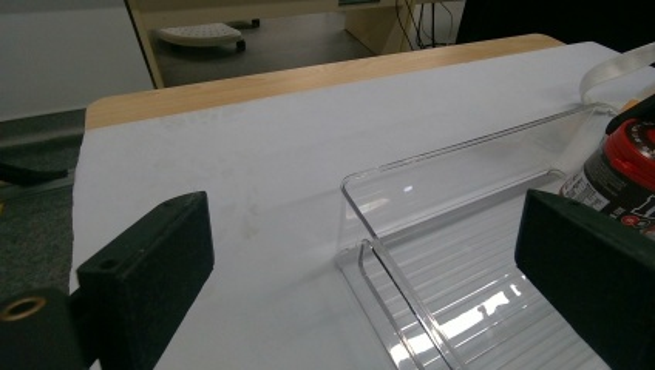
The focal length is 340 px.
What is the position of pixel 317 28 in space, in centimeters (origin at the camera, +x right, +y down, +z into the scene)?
(-6.8, -98.1, 209.2)

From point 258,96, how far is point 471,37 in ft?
4.34

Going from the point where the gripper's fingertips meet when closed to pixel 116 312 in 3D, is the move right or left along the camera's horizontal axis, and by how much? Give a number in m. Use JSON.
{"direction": "left", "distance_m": 0.047}

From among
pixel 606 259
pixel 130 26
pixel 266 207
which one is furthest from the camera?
pixel 130 26

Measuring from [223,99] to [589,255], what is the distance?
0.41 meters

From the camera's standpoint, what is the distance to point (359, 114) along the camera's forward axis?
38.3cm

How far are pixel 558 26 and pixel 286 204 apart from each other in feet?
4.16

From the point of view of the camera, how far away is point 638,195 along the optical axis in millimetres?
220

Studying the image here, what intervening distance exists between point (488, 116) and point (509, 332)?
0.865ft

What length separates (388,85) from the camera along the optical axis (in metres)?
0.43

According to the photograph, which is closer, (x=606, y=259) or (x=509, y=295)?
(x=606, y=259)

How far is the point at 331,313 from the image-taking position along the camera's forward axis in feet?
0.72

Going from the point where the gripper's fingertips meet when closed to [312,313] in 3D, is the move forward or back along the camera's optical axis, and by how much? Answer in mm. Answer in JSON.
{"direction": "forward", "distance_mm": 104}

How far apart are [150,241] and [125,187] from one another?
25.7 centimetres

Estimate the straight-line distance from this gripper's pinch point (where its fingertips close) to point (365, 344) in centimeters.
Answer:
13.1

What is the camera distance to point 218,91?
428mm

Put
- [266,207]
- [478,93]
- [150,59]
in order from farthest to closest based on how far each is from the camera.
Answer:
[150,59] → [478,93] → [266,207]

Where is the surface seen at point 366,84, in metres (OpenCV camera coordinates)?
(0.050, -0.131, 0.436)

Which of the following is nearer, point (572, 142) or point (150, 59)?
point (572, 142)

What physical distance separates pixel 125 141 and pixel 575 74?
602mm

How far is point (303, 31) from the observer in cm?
205.4

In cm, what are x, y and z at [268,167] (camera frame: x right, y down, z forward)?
(-5.6, -1.6, 31.3)

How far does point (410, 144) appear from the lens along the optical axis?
13.79 inches

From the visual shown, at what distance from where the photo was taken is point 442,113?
0.40 metres

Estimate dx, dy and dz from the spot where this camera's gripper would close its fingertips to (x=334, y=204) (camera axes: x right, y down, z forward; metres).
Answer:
(-0.004, 0.009, 0.172)

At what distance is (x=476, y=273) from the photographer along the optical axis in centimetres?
24.6

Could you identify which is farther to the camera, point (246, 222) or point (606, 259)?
point (246, 222)
